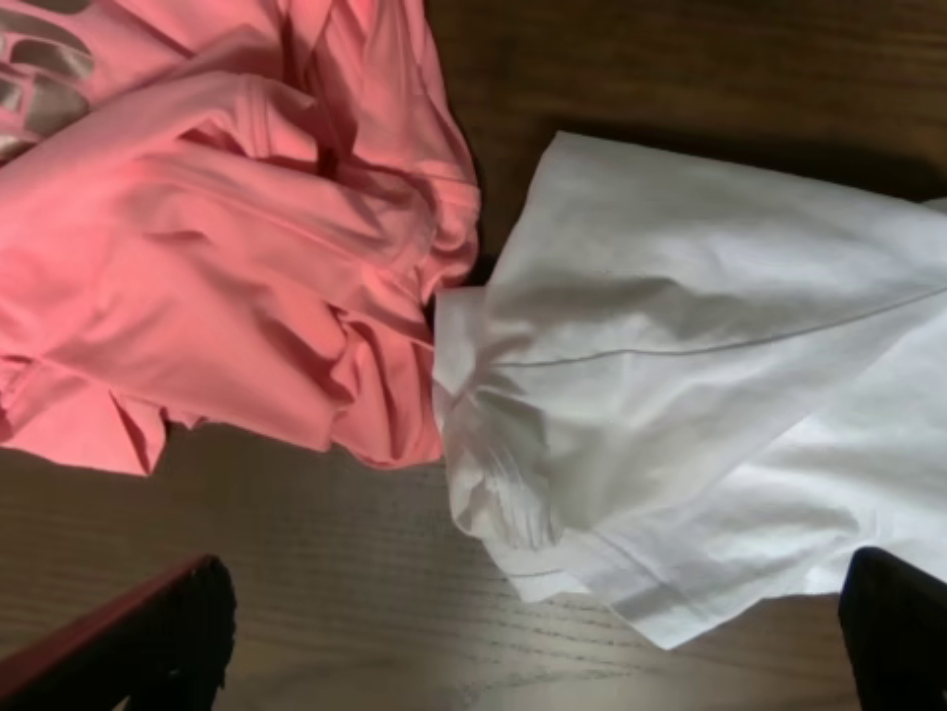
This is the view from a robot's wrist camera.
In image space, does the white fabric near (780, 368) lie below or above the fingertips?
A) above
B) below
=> A) above
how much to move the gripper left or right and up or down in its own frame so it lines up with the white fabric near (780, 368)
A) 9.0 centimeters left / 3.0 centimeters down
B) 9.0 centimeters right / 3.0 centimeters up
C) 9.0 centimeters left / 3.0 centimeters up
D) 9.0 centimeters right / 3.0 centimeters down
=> D) 9.0 centimeters right / 3.0 centimeters down
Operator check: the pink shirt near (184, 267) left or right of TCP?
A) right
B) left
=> B) left
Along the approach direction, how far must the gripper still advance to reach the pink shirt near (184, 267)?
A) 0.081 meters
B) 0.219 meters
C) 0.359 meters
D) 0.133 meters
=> D) 0.133 meters
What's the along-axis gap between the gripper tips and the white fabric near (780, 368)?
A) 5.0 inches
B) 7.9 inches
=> A) 5.0 inches
